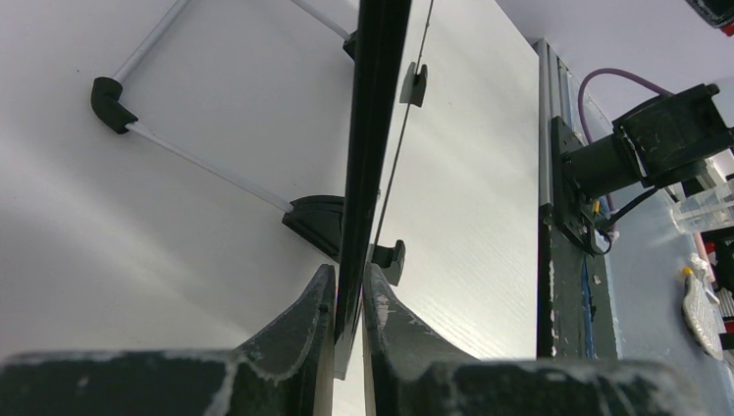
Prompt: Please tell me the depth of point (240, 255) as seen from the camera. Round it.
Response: About 20 centimeters.

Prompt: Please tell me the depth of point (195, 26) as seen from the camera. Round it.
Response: About 23 centimeters.

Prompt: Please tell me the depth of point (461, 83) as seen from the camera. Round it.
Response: About 43 centimeters.

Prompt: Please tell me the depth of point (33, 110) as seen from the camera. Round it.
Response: About 16 centimeters.

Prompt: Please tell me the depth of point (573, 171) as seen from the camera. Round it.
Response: About 50 centimeters.

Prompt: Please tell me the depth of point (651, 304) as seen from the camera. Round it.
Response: About 56 centimeters.

